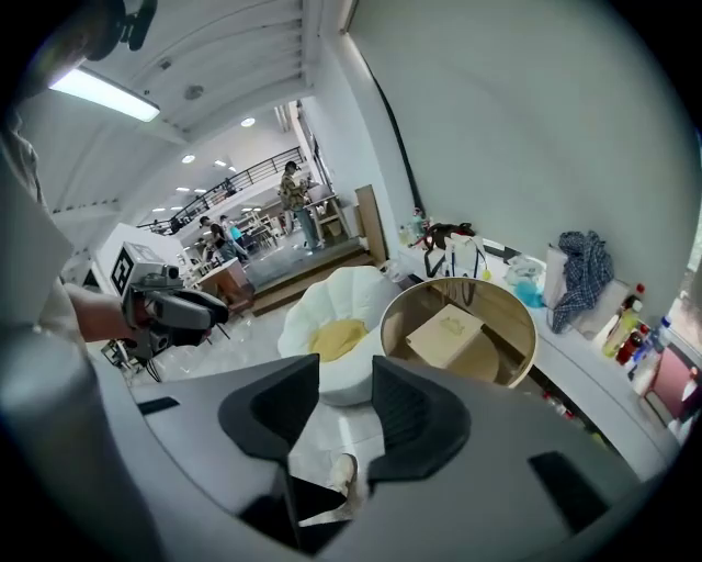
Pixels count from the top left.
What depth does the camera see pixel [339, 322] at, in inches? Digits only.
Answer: 45.6
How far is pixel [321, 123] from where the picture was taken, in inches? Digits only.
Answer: 84.6
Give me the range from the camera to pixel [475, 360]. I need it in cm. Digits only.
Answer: 60.4
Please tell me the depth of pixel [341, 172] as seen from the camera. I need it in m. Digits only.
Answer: 2.448
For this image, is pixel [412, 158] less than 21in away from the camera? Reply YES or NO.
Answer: NO
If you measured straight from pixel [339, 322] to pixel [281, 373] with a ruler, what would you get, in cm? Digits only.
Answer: 112.3
